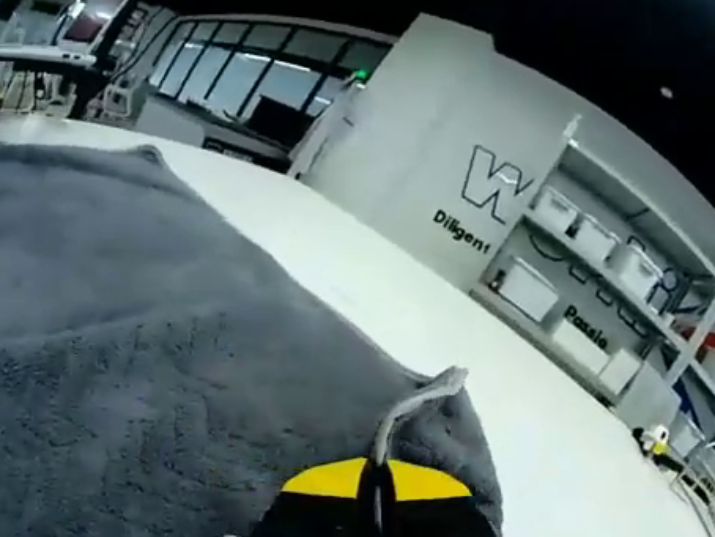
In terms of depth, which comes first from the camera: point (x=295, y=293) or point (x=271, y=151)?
Point (x=295, y=293)
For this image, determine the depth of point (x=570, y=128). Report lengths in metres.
Approximately 1.61 meters
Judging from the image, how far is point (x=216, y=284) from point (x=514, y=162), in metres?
Approximately 2.68 meters
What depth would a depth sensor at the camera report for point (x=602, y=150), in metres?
Approximately 2.06 meters
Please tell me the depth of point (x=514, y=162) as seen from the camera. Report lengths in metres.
Approximately 2.38 meters
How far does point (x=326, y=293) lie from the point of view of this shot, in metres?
Approximately 0.36 meters
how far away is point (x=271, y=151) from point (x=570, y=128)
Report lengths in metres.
Approximately 2.17 meters
